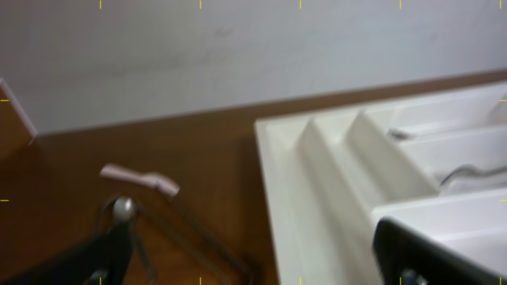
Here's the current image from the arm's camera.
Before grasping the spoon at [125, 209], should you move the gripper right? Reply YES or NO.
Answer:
NO
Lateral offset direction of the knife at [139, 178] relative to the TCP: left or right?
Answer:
left
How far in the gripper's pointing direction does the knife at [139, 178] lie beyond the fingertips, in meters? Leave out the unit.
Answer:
0.284
